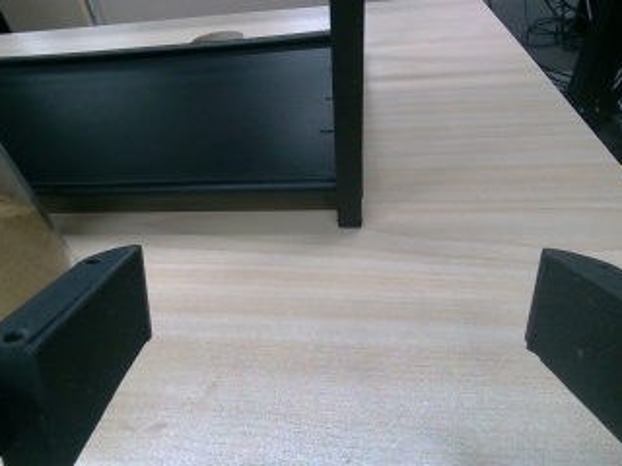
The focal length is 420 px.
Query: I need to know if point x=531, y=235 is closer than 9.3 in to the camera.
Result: Yes
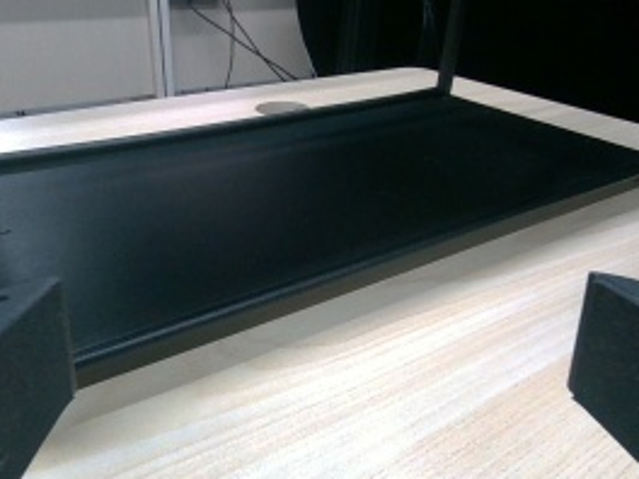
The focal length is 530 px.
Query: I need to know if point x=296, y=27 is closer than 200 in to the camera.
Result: Yes
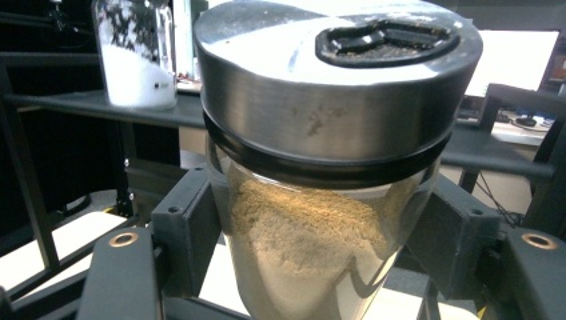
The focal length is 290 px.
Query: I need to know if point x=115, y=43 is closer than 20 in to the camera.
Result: Yes
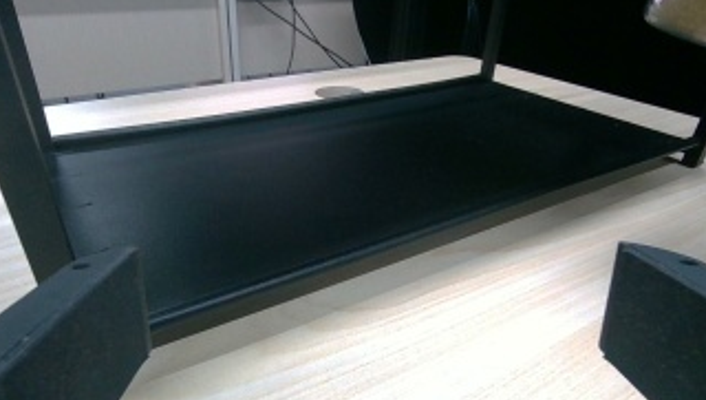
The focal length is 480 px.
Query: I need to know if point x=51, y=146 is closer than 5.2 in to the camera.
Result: No
